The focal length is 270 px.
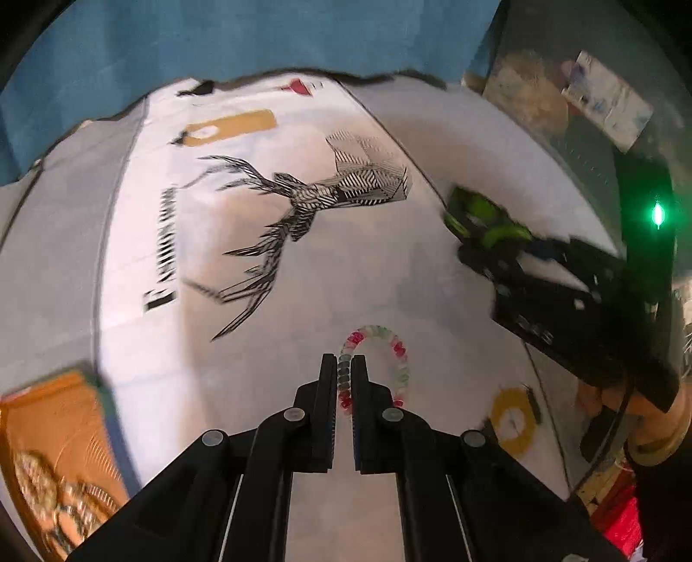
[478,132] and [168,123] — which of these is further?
[478,132]

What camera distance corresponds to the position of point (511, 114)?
0.389 meters

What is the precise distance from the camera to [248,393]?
0.463 feet

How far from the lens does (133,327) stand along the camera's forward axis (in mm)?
143

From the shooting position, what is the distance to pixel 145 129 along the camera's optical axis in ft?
0.792

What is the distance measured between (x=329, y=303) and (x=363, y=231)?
0.216ft

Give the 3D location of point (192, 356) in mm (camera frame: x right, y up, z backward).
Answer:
(-95, -39, -144)

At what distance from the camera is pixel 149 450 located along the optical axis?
11.2 centimetres

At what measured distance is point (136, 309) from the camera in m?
0.149

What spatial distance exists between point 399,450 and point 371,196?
8.05 inches

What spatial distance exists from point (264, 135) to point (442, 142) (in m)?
0.217

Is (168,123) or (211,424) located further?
(168,123)

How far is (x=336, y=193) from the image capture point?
216mm

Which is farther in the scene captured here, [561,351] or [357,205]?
[357,205]

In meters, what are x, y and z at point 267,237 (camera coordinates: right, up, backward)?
(-0.056, 0.041, -0.188)

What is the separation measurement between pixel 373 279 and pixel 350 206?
7.0 cm

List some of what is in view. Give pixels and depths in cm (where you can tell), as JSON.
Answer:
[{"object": "watch", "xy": [480, 216]}, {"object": "white deer-print cloth", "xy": [242, 242], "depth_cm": 18.3}, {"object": "orange tray", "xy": [56, 437]}]

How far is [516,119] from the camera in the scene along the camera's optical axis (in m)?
0.383
